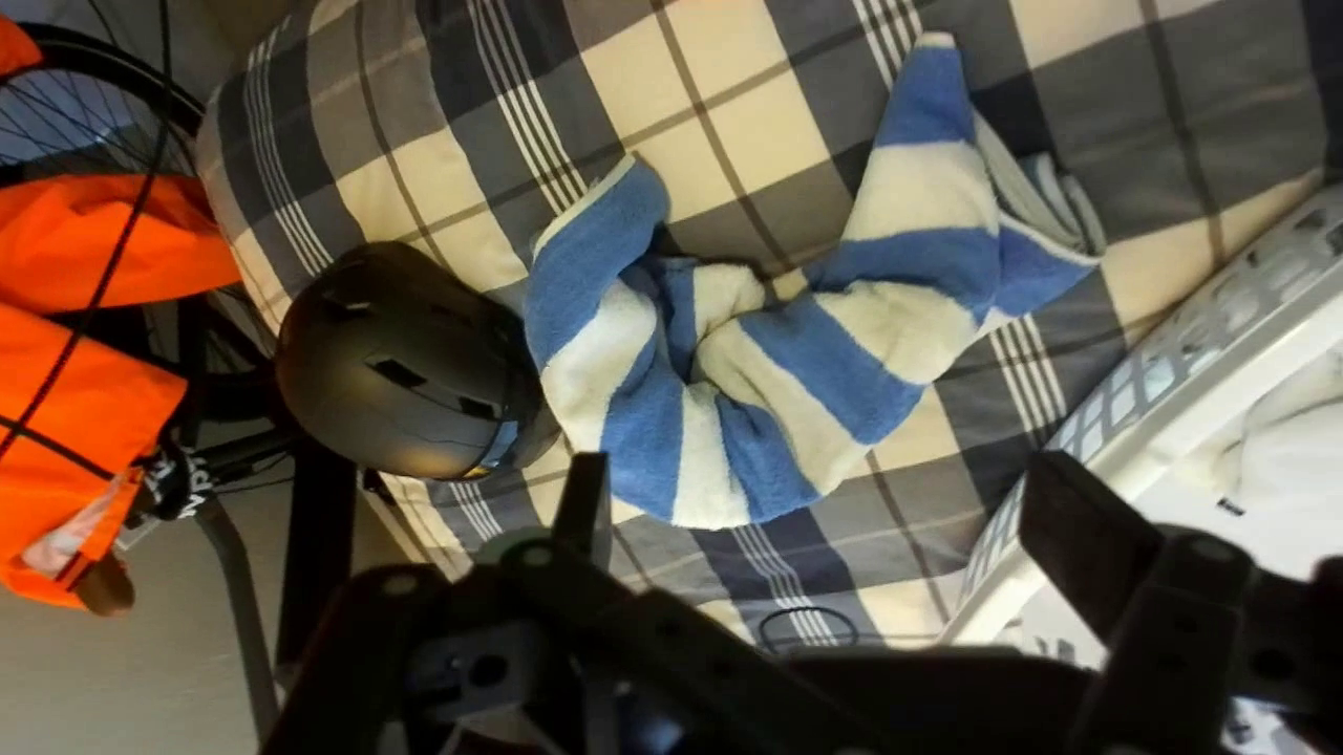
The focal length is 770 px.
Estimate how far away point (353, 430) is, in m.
0.77
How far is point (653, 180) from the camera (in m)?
0.67
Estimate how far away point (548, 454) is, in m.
0.89
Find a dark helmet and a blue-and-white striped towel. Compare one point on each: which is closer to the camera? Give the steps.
Dark helmet: pixel (404, 361), depth: about 73.4 cm
Blue-and-white striped towel: pixel (639, 441), depth: about 62.1 cm
Compare the depths: 62.1 < 73.4
Closer: blue-and-white striped towel
